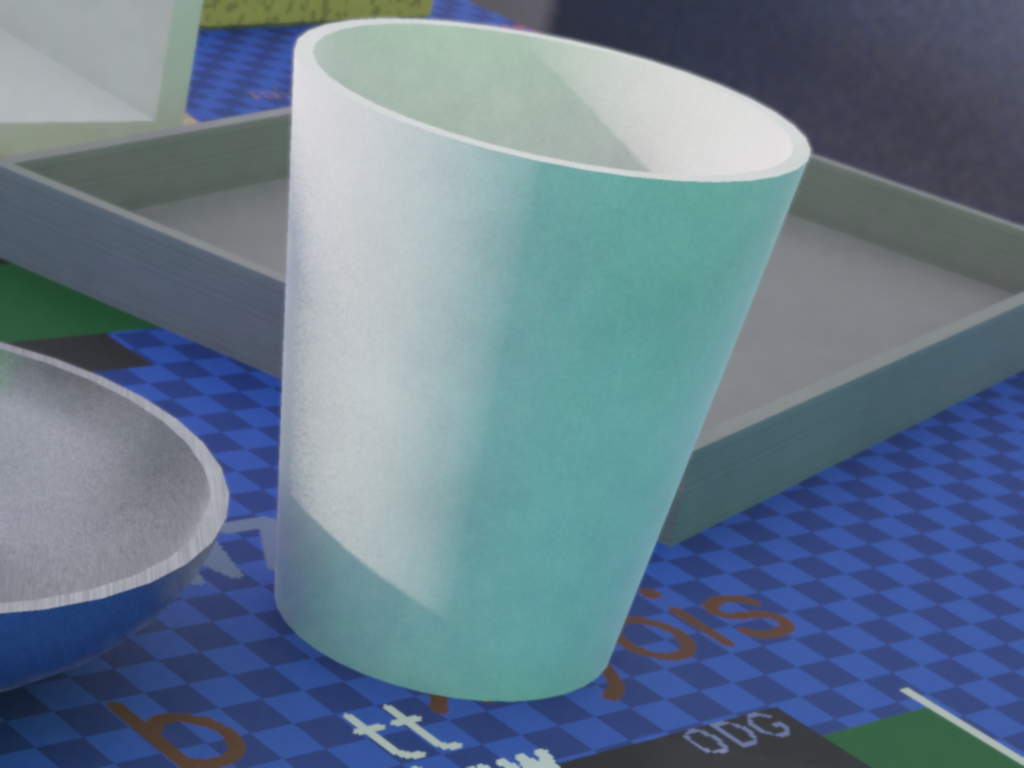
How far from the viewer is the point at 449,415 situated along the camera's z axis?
43.3 cm

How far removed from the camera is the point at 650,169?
0.49 m

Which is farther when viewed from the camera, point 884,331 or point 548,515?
point 884,331

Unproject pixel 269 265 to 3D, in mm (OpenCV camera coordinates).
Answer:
(-58, -28, 643)

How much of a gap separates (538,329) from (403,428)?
30mm

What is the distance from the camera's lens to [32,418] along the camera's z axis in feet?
1.57

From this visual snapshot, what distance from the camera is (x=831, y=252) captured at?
0.75 metres

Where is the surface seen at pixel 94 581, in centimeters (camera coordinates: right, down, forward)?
(-7.0, 3.3, 45.2)

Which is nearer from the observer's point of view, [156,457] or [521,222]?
[521,222]

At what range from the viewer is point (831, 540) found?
55.8cm

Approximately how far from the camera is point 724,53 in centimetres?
106.5

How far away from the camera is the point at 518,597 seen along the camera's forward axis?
0.45m

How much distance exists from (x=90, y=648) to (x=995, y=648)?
0.20m

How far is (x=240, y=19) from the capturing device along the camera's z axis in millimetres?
868

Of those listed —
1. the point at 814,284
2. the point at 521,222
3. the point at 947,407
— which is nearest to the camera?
the point at 521,222

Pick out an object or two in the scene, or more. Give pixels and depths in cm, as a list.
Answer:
- cup [501, 339]: 42.5 cm

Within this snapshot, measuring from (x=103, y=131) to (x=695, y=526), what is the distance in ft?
0.77

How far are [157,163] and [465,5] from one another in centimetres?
32.8
